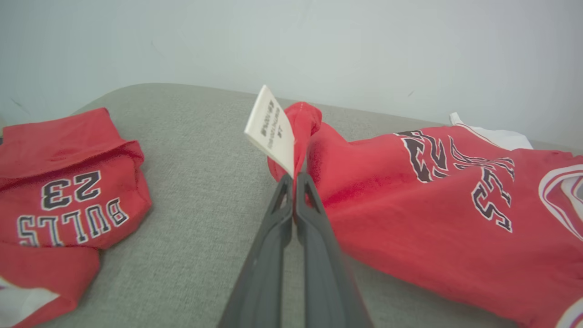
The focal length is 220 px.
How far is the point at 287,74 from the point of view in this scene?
1.643 feet

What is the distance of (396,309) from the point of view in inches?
6.09

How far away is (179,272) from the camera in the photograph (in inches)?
6.21

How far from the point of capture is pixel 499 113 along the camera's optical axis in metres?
0.52

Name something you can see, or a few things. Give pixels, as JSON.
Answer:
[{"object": "label", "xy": [270, 129]}]

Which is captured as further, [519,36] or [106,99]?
[519,36]

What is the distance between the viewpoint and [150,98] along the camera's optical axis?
0.34 m

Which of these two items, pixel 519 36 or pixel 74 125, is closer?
pixel 74 125

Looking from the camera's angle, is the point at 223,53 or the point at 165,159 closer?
the point at 165,159

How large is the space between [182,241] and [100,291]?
0.199ft

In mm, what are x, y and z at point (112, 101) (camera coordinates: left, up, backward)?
(292, 117, -343)

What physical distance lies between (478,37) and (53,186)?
691mm

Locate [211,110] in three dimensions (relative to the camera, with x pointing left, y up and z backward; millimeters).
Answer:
(120, 94, -322)

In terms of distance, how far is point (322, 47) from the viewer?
0.46 m

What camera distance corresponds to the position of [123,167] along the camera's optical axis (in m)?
0.19

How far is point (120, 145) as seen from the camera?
0.19 metres

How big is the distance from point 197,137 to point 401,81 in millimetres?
463

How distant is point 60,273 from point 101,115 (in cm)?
17.7
